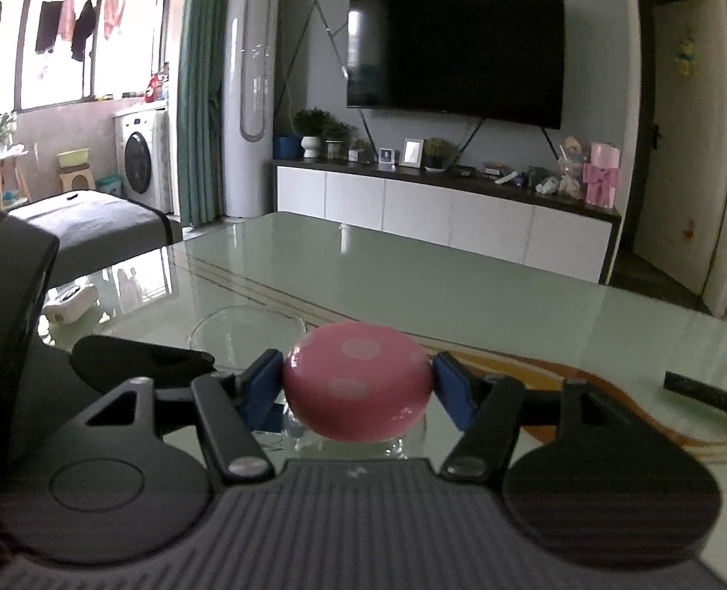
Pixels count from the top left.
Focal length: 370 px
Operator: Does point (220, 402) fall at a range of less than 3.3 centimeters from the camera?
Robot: No.
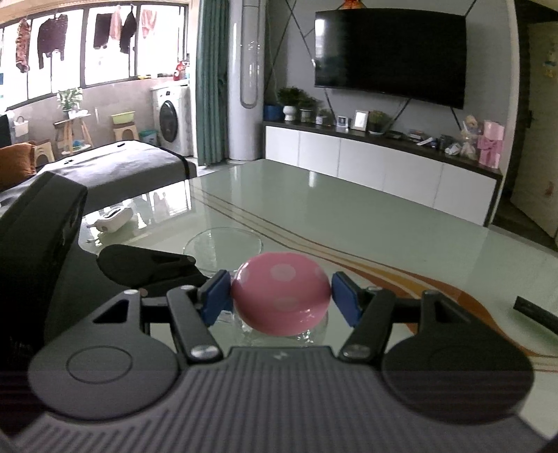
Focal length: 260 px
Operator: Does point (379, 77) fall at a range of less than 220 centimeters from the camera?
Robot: Yes.
